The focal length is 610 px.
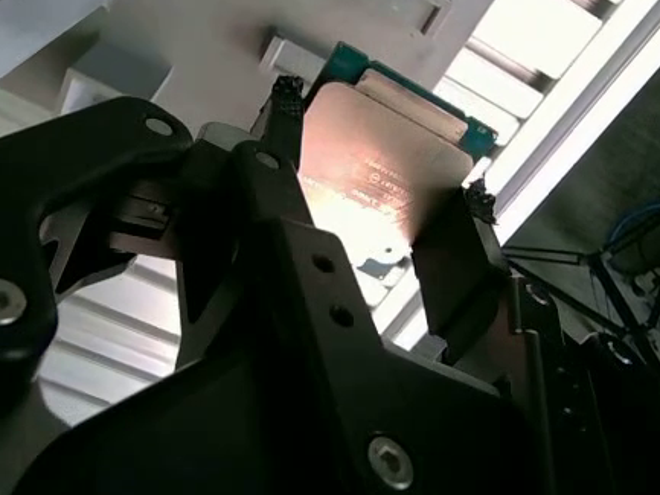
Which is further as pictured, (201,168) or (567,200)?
(567,200)

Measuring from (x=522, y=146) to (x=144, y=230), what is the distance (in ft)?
0.77

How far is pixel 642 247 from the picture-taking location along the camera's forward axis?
130.3 cm

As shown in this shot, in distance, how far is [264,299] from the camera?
0.08 metres

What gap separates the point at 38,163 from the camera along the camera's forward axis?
0.08 meters

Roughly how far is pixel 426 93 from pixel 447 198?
0.03m

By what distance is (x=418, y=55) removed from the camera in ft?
0.86

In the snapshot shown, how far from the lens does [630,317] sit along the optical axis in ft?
3.54

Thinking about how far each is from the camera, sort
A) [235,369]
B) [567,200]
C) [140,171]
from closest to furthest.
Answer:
1. [235,369]
2. [140,171]
3. [567,200]

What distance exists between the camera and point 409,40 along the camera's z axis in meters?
0.26

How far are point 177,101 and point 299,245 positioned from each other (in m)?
0.21

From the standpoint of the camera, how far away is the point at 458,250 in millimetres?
138

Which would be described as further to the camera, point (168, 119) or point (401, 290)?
point (401, 290)

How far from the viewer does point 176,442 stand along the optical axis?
63 mm

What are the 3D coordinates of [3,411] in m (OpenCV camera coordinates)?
(-0.035, 0.017, 0.065)

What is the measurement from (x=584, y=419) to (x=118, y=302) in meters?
0.32

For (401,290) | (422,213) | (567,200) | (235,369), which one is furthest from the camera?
(567,200)

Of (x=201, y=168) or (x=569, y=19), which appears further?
(x=569, y=19)

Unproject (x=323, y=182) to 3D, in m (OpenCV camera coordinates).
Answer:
(-0.001, -0.016, 0.144)

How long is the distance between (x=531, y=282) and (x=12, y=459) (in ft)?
0.32

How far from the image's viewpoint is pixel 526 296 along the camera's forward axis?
0.385ft

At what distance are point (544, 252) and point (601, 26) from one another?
3.421 ft

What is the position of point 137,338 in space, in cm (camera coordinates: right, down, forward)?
(-11.8, 5.6, 37.6)
